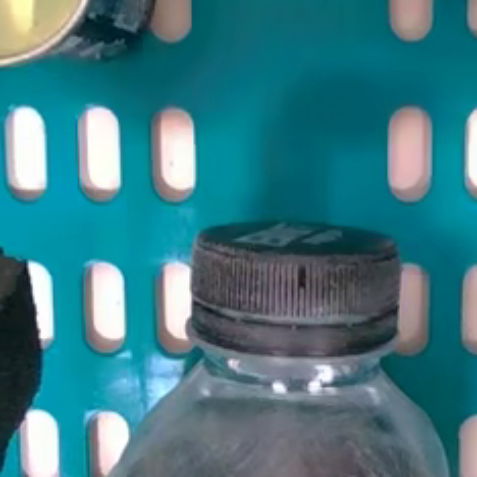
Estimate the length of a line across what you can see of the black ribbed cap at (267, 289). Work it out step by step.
True span ≈ 3.7 cm
Opposite edges: (192, 289), (398, 289)
Apparent span = 398 - 192 = 206 px
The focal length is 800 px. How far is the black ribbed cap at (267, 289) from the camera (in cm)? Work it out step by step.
Depth = focal length * true span / apparent span = 800 * 3.7 / 206 = 14.4 cm
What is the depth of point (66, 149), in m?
0.191
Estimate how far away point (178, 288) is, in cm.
19.5
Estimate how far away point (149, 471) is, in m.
0.139
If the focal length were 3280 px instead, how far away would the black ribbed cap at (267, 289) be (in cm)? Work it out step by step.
Depth = focal length * true span / apparent span = 3280 * 3.7 / 206 = 58.9 cm
